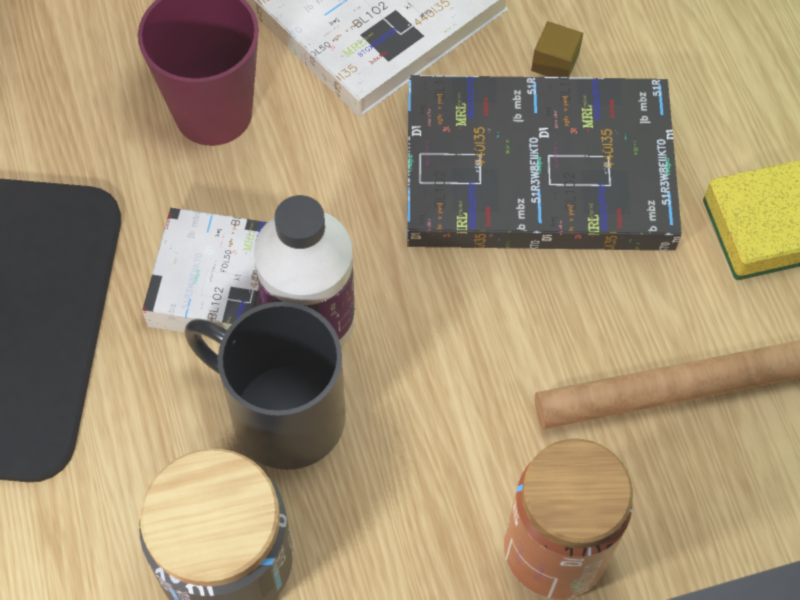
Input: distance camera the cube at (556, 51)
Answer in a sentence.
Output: I'd estimate 1037 millimetres.
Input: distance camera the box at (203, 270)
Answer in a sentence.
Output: I'd estimate 955 millimetres.
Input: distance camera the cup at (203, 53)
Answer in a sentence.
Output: I'd estimate 1026 millimetres.
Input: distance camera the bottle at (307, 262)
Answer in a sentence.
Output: I'd estimate 857 millimetres.
